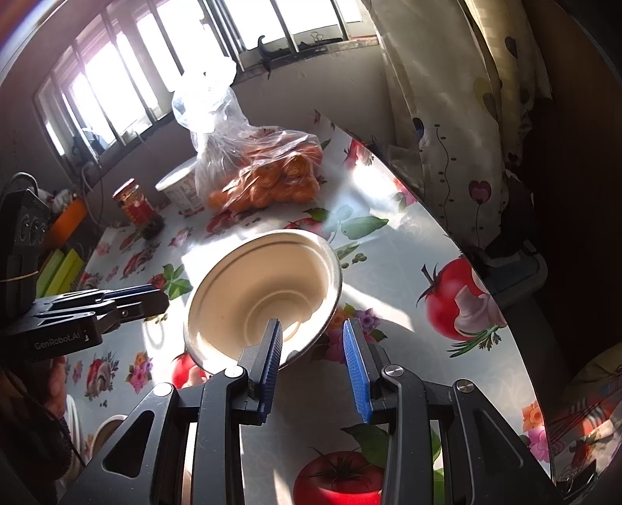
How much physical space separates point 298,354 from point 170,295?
24.8cm

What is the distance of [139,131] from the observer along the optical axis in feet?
1.596

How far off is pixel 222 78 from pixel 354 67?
413mm

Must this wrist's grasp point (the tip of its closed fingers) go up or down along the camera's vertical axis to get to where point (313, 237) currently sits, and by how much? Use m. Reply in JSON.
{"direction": "up", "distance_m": 0.058}

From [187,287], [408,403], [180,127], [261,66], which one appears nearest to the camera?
[408,403]

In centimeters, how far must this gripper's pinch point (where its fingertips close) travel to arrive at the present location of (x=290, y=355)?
1.9

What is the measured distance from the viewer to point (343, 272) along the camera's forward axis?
0.222 metres

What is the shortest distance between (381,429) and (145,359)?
0.268 m

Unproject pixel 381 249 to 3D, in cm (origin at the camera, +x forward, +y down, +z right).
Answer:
(22.3, -1.4, 6.8)

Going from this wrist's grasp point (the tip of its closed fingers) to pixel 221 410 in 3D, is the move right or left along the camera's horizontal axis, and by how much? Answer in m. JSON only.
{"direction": "left", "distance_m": 0.027}

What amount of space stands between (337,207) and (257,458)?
278 millimetres

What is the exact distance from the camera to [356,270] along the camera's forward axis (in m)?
0.218

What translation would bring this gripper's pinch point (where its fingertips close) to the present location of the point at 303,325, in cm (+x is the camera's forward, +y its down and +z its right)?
(6.0, 1.3, -0.7)

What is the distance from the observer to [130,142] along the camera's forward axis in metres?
0.488

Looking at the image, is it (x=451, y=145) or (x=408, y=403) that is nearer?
(x=408, y=403)

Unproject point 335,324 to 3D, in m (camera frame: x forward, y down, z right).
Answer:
(0.189, 0.048, 0.020)

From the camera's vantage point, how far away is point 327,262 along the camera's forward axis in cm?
16.7

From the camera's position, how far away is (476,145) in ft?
0.900

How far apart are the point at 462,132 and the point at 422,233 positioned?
236 millimetres

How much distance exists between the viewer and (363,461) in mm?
112

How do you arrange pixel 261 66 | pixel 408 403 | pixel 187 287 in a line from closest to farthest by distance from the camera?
pixel 408 403 → pixel 187 287 → pixel 261 66

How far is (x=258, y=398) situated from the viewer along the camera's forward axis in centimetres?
7.1

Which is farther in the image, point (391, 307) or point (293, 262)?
point (293, 262)

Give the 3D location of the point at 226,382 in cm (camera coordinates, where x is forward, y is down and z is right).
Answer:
(7.1, 4.0, -2.8)

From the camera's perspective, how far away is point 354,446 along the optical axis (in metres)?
0.122

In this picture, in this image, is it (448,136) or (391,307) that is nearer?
(391,307)

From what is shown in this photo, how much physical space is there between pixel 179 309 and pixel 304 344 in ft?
0.685
